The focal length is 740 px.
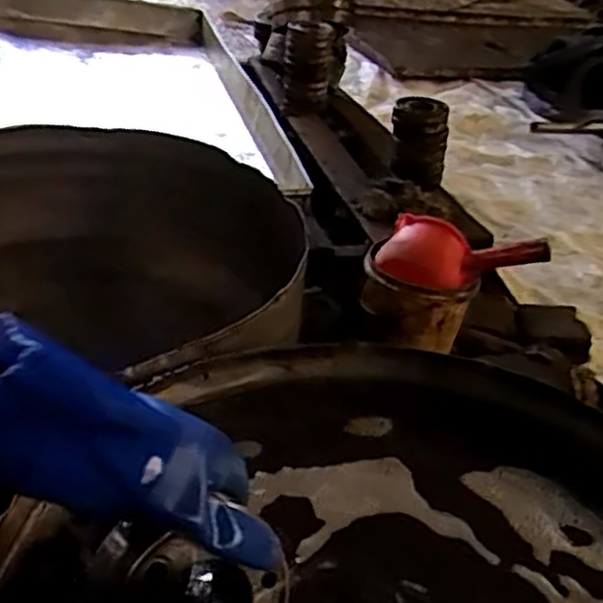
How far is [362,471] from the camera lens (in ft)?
2.005

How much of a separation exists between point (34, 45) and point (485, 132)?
1.402 meters

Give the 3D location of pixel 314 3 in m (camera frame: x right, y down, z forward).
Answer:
(0.036, -0.818, 1.997)

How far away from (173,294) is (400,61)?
1957 millimetres

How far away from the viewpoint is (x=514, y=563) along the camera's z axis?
0.548 m

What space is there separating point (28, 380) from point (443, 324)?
864 mm

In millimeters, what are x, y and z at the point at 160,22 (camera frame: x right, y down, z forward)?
(-465, -920, 2379)

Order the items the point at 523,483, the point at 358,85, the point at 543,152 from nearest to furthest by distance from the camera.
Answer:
1. the point at 523,483
2. the point at 543,152
3. the point at 358,85

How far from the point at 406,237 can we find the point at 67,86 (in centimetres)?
148.6

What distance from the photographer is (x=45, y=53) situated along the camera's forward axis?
220.5cm

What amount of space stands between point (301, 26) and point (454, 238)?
0.987 meters

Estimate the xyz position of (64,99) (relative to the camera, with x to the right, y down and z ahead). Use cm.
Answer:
(-72.4, -61.5, 219.3)

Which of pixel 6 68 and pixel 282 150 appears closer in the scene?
pixel 282 150

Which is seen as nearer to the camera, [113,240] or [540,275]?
[113,240]

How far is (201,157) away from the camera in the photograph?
1.064 m

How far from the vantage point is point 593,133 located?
6.501 ft

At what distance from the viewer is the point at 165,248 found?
108.5cm

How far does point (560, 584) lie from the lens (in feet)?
1.757

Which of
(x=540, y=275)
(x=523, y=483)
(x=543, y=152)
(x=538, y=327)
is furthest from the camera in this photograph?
(x=543, y=152)

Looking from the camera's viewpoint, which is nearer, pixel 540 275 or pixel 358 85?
pixel 540 275

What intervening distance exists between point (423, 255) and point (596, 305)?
50.9 cm

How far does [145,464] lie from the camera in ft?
1.335

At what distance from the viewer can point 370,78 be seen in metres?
2.619
